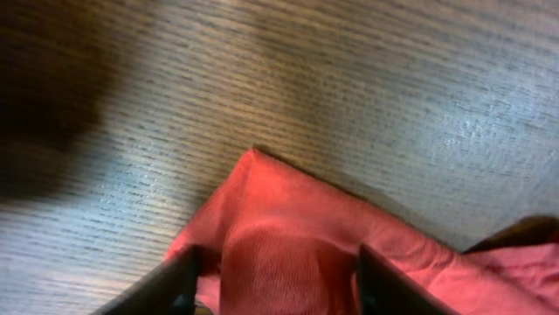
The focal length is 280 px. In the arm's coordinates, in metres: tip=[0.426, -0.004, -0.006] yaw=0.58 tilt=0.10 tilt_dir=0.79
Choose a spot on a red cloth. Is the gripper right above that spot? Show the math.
Red cloth: at (280, 228)
Spot straight below the gripper: (276, 258)
Gap right in the image ≈ 0.002 m
Gap up in the image ≈ 0.013 m
Image right, in the arm's axes = (cos(yaw), sin(yaw)) = (cos(0.58), sin(0.58)) = (0.836, 0.548)
Image up, in the arm's axes = (-sin(yaw), cos(yaw)) = (-0.548, 0.836)
Move = gap right × image right + gap up × image up = 0.002 × (0.836, 0.548) + 0.013 × (-0.548, 0.836) = (-0.005, 0.012) m
Target = tip + move = (0.426, -0.004) + (-0.005, 0.012) = (0.421, 0.008) m
Distance to move = √((-0.005)² + 0.012²) = 0.013 m
Lined up (within 0.02 m)? 0.013 < 0.02, so yes
